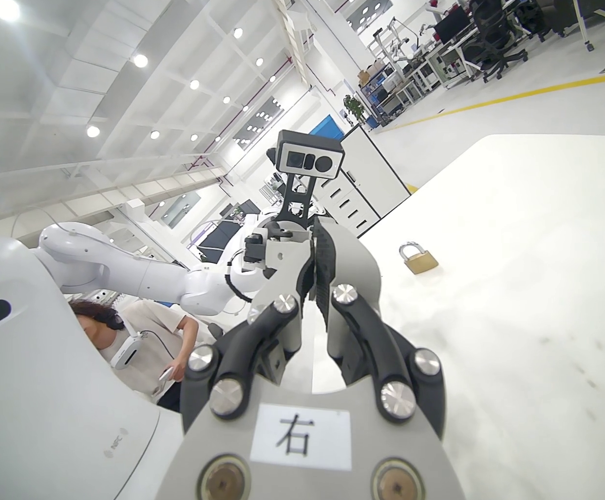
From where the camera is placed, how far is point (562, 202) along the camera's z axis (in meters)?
0.270

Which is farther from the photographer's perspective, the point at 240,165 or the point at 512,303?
the point at 240,165

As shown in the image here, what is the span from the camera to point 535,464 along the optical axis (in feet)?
0.482

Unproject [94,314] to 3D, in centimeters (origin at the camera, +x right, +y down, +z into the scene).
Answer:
(-100.7, 31.6, 109.3)

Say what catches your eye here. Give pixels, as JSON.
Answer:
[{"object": "lock", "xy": [419, 258]}, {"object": "table", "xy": [516, 198]}]

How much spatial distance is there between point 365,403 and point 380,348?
0.018 metres

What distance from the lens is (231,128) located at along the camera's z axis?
249.94 inches

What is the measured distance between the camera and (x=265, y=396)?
67mm

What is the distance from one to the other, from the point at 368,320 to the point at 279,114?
7.300 m

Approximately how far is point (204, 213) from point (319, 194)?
18.047 feet

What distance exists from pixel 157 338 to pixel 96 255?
982mm

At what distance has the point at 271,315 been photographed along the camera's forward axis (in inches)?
3.44

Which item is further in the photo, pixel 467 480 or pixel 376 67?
pixel 376 67

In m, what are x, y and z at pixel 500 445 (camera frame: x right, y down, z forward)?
(0.157, 0.156, 0.172)

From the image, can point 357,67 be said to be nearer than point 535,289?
No

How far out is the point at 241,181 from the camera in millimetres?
6893

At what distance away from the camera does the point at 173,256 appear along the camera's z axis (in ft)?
17.708

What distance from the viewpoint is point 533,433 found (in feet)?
0.527
